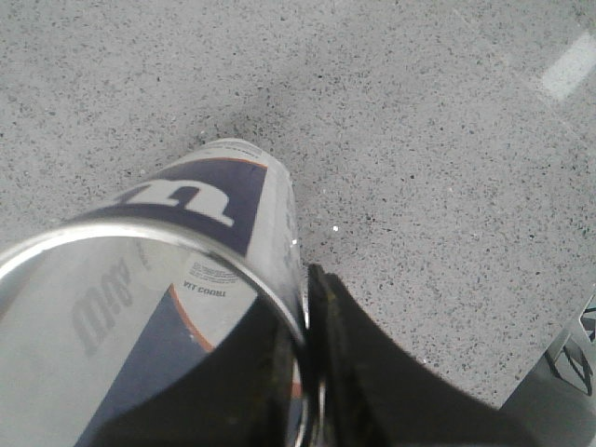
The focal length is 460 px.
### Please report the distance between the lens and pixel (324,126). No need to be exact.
About 320 millimeters

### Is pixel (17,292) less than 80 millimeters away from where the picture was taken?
No

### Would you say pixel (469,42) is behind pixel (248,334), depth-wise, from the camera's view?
Yes

